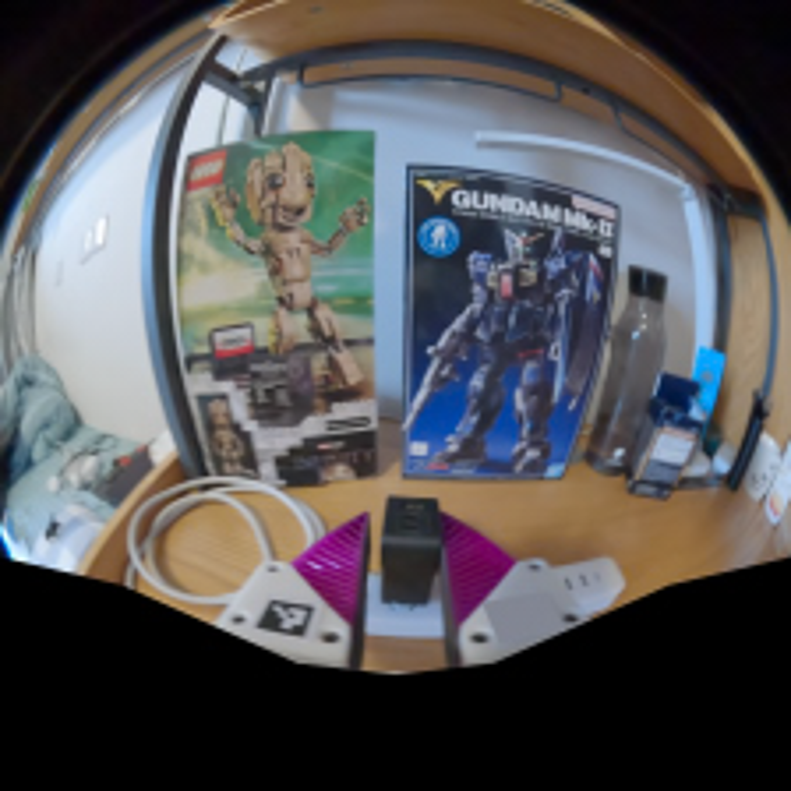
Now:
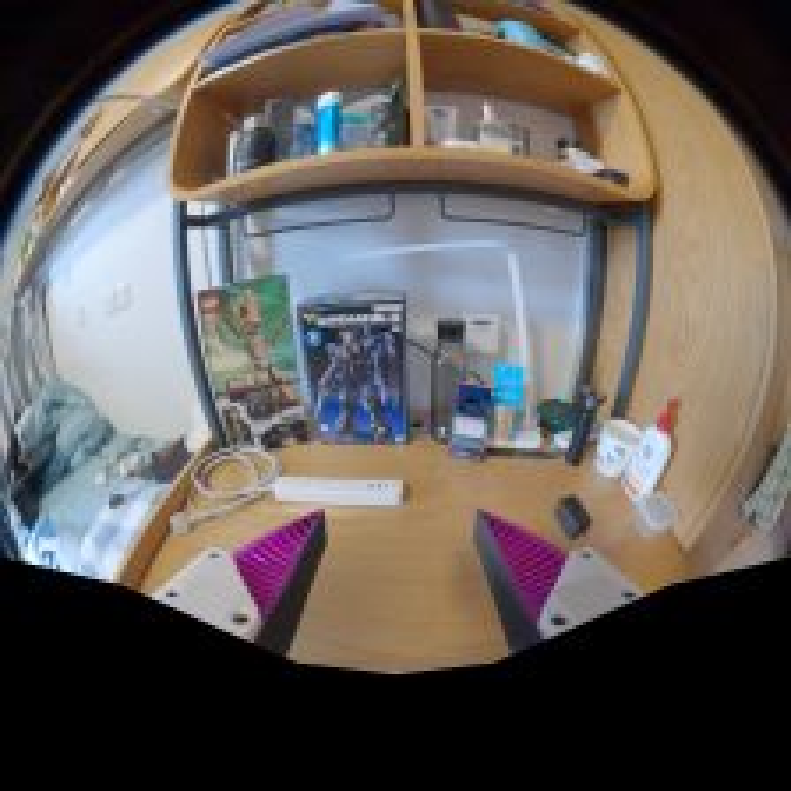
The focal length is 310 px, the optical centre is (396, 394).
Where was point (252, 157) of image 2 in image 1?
out of view
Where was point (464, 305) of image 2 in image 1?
hidden
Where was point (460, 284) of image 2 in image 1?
hidden
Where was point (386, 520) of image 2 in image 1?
hidden
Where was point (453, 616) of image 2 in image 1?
out of view
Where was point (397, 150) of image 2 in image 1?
out of view
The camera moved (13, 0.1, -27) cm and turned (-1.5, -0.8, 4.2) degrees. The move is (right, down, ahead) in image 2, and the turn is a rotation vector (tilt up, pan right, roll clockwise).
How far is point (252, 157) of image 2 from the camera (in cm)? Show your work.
Match in image 1: out of view, so can't triangulate
Estimated depth ≈ 32.5 cm
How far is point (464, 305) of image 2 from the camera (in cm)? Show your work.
Match in image 1: hidden, so can't triangulate
Estimated depth ≈ 68.0 cm
